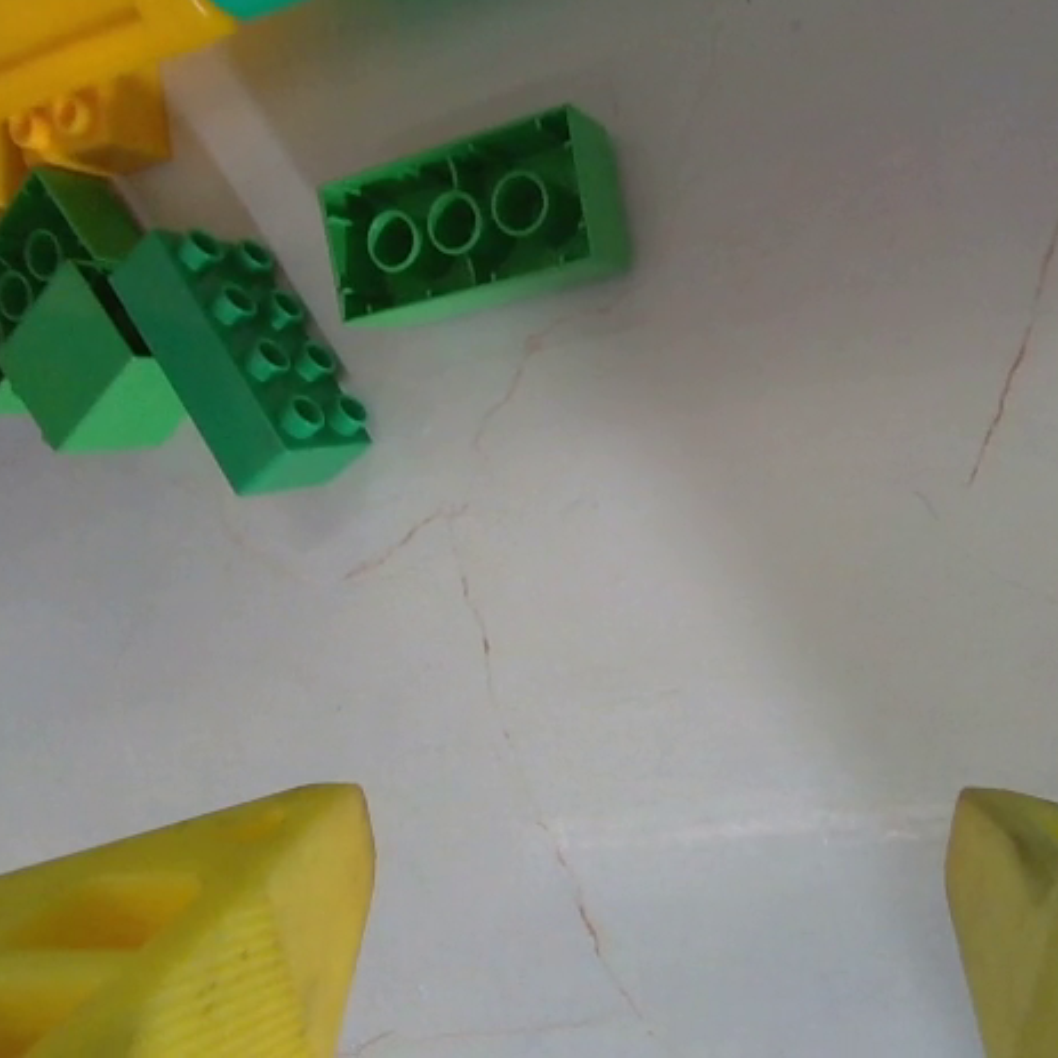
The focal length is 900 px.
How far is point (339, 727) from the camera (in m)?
0.25
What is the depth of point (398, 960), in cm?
25.0
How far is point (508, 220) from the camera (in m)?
0.19
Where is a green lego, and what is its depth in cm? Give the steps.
Location: (494, 218)
Endpoints: (332, 257), (615, 183)
Apparent size = √((615 - 332)² + (257 - 183)²) = 293 px
True size ≈ 6.6 cm
Distance from the camera = focal length · true size / apparent size = 900 · 6.6 / 293 = 20.3 cm
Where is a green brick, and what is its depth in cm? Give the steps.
Location: (76, 362)
Endpoints: (37, 300), (128, 448)
Apparent size = √((128 - 37)² + (448 - 300)²) = 174 px
True size ≈ 4.2 cm
Distance from the camera = focal length · true size / apparent size = 900 · 4.2 / 174 = 21.7 cm
